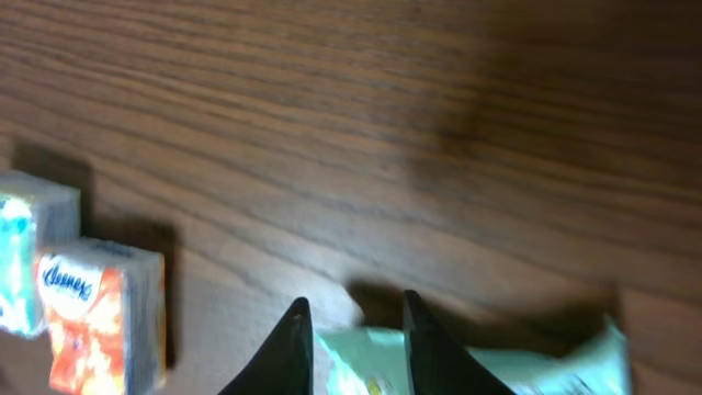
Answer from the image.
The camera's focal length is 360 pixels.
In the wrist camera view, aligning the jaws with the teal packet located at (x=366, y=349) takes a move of 1 centimeter to the right and 4 centimeters down.
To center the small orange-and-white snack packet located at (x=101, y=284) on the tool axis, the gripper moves 11 centimeters left and 3 centimeters down.
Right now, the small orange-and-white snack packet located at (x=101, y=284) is 12 centimeters from the gripper tips.
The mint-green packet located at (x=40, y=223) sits 16 centimeters from the gripper's fingertips.
